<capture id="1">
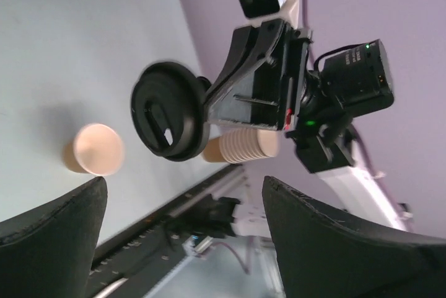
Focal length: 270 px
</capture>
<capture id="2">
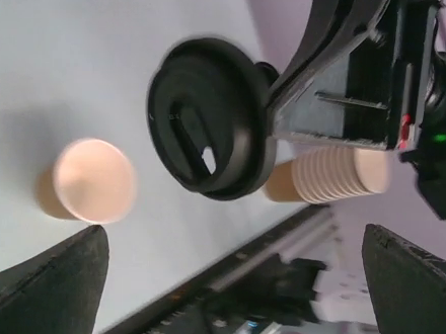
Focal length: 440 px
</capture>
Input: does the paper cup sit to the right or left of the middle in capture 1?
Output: Left.
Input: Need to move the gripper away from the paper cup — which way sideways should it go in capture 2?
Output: Right.
